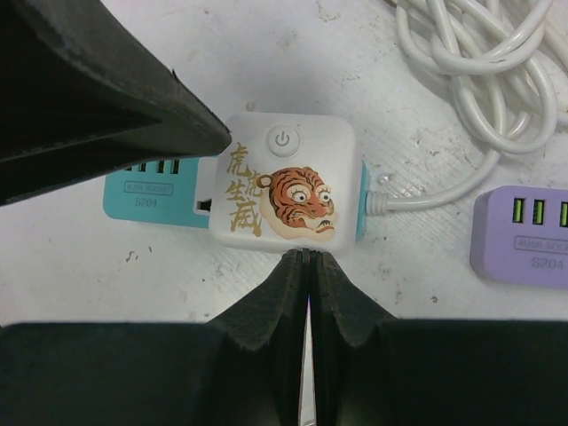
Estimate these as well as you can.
* **distance to the surface at (565, 224) minus distance to the surface at (61, 111) (inches):** 3.1
* **front-most of the surface at (224, 51), the surface at (127, 406):** surface at (127, 406)
* **the surface at (328, 186) z-depth (inches):** 5.8
